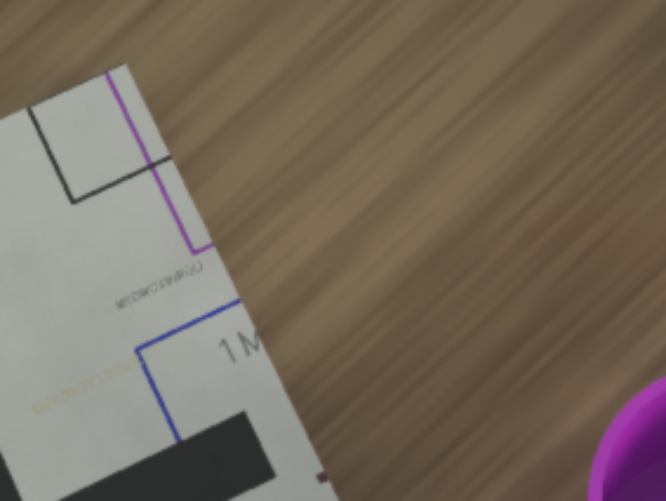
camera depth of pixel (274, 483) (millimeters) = 575
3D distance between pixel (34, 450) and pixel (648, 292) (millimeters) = 170
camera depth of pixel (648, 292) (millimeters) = 595
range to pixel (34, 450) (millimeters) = 584
